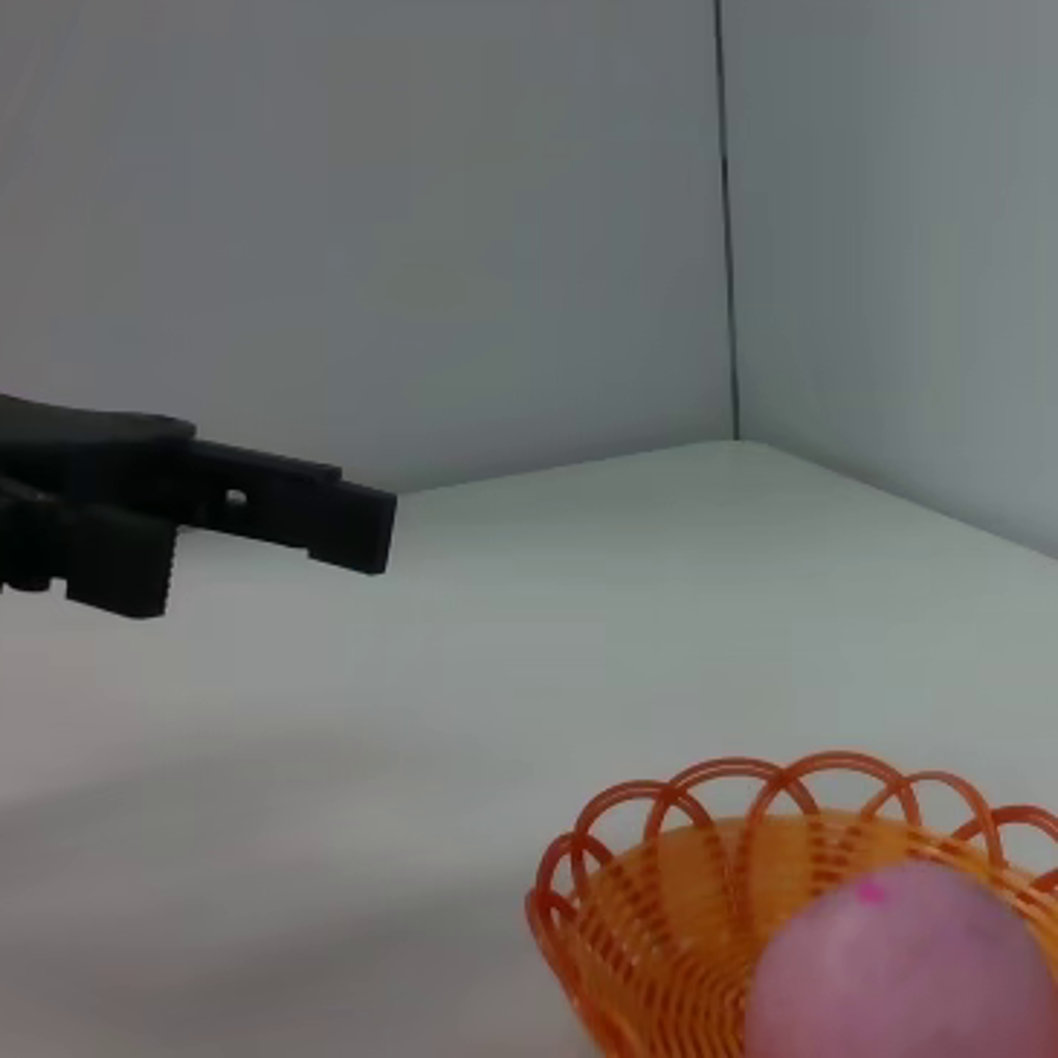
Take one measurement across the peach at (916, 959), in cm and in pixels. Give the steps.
Physical size ≈ 5.7 cm
Endpoints: (760, 959), (1044, 959)
Size in the image = 1044 − 760 = 284 px
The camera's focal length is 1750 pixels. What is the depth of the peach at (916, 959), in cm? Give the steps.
Depth = focal length × physical size / size in the image = 1750 × 5.7 / 284 = 35.1 cm
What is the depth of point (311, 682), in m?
0.645
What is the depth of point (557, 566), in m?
0.763
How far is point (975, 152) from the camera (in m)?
0.755
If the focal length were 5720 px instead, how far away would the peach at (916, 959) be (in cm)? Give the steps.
Depth = focal length × physical size / size in the image = 5720 × 5.7 / 284 = 114.8 cm
